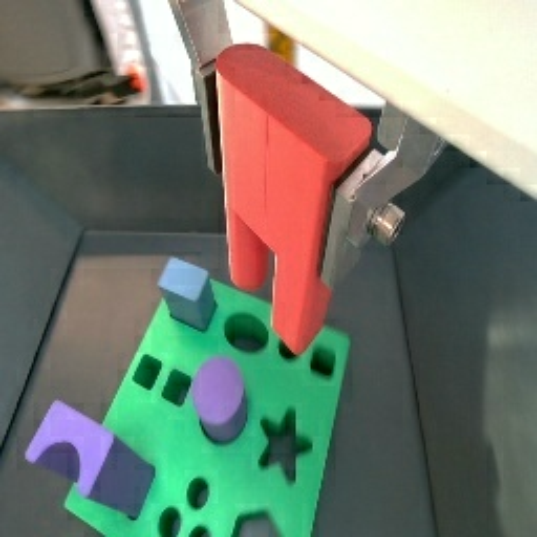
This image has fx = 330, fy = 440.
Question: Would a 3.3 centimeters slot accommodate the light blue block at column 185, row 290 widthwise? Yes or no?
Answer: No

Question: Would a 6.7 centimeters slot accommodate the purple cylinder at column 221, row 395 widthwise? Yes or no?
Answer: Yes

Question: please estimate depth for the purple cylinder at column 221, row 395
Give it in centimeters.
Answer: The distance from the camera to the purple cylinder at column 221, row 395 is 30.6 centimeters.

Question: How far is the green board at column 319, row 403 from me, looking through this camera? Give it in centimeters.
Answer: From where the picture was taken, the green board at column 319, row 403 is about 34.8 centimeters away.

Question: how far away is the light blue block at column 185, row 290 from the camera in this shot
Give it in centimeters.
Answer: Along the camera's viewing axis, the light blue block at column 185, row 290 is 35.8 centimeters out.

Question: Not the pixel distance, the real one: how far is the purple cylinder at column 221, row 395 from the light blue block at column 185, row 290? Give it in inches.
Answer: Straight-line distance, the purple cylinder at column 221, row 395 to the light blue block at column 185, row 290: 3.9 inches.

